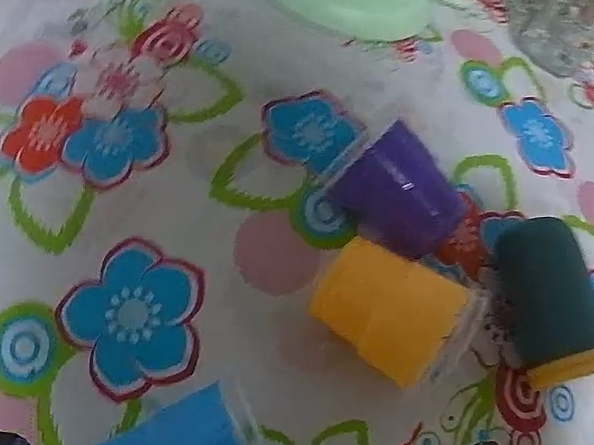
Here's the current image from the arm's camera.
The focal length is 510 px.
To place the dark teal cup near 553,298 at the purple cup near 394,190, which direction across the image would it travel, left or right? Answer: left
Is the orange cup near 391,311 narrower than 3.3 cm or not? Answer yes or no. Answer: no
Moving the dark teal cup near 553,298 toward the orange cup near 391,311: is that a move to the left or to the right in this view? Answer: left
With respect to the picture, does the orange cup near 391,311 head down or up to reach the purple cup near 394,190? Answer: up
